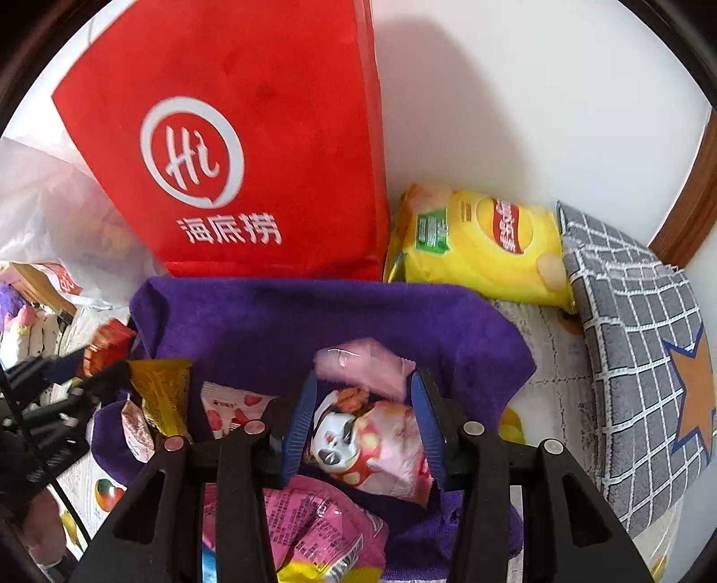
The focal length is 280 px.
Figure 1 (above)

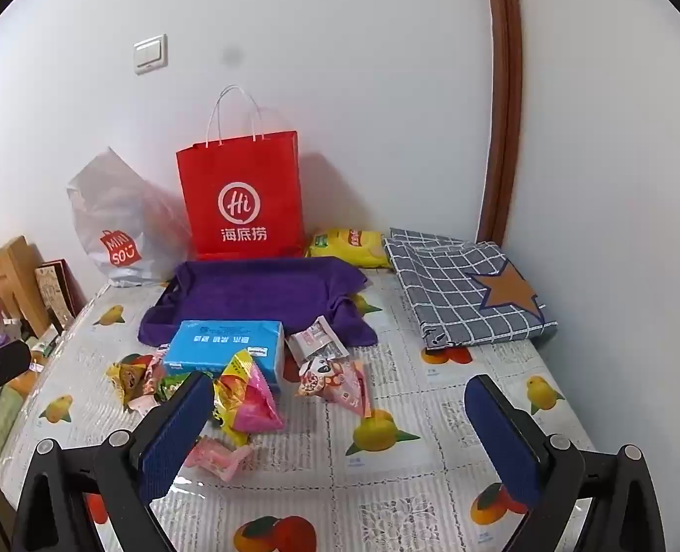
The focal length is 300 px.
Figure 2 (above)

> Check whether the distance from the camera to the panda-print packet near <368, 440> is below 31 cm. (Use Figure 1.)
yes
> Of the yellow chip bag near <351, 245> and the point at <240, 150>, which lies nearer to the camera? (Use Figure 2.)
point at <240, 150>
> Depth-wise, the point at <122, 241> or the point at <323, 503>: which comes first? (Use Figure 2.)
point at <323, 503>
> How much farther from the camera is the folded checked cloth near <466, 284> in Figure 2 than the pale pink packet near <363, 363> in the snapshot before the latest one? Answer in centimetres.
39.0
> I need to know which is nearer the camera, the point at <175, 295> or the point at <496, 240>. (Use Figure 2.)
point at <175, 295>
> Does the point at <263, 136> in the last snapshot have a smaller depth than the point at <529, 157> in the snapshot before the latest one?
no
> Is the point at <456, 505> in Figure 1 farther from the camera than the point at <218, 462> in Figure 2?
no
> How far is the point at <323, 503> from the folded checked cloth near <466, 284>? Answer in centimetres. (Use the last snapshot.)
45.9
